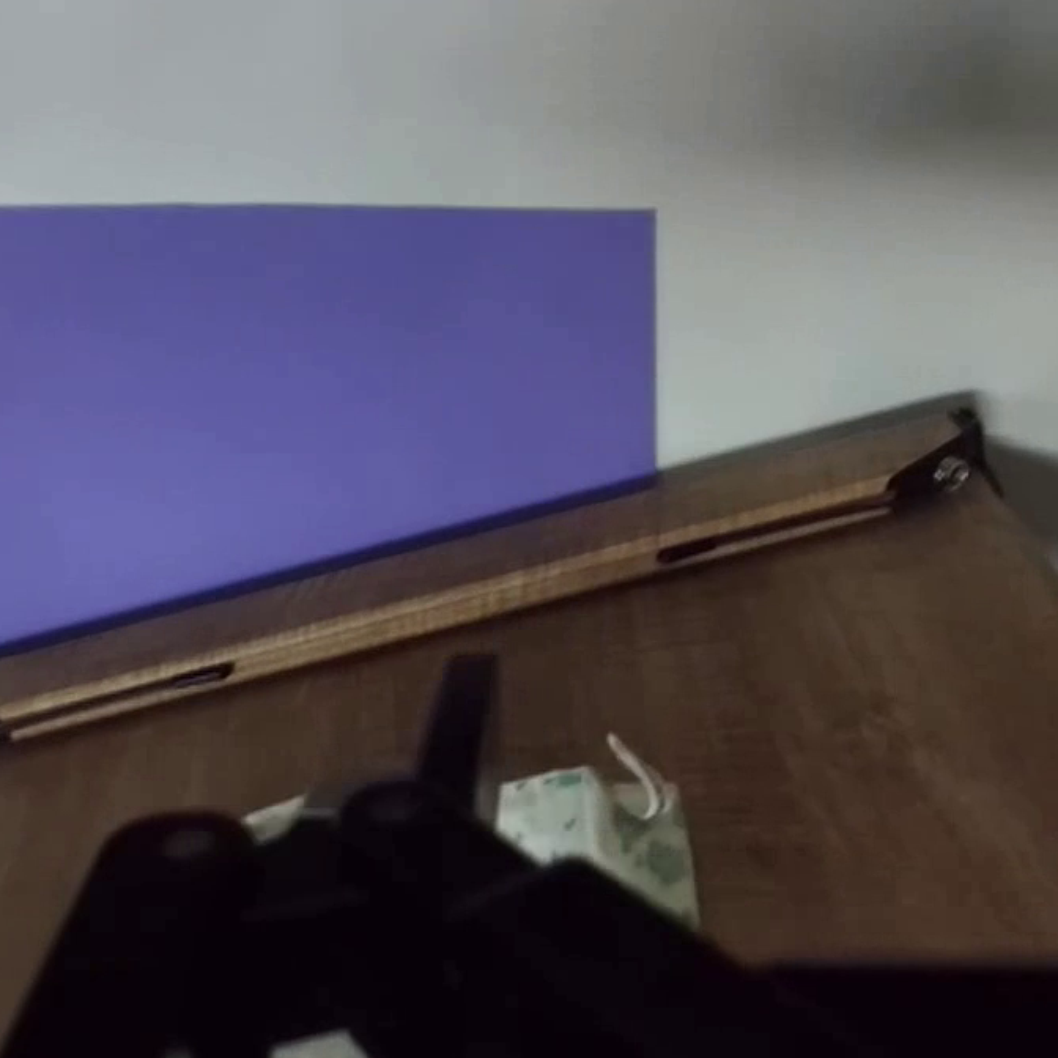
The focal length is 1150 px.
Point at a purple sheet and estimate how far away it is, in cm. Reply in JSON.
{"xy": [260, 388], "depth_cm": 42.0}
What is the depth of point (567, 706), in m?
0.37
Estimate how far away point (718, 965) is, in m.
0.09
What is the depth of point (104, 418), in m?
0.42
